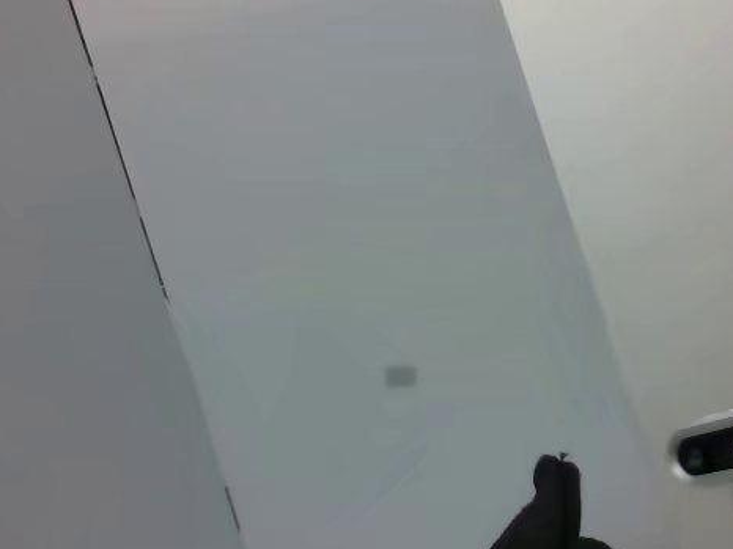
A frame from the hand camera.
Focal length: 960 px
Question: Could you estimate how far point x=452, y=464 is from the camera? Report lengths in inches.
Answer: Roughly 36.9in from the viewpoint.

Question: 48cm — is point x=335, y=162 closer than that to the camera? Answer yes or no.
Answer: No.

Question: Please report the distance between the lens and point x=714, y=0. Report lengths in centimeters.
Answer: 187.8cm from the camera.

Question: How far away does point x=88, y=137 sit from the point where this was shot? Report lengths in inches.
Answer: 35.2in from the camera.

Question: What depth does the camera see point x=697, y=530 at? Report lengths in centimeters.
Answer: That's 234.1cm.

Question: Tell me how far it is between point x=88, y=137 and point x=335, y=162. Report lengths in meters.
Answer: It's about 0.236m.

